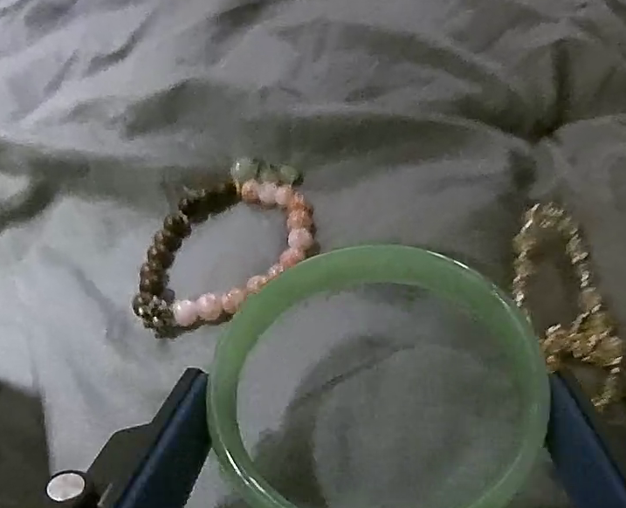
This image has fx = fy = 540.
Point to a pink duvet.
no pink duvet in view
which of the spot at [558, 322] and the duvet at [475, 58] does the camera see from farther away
the duvet at [475, 58]
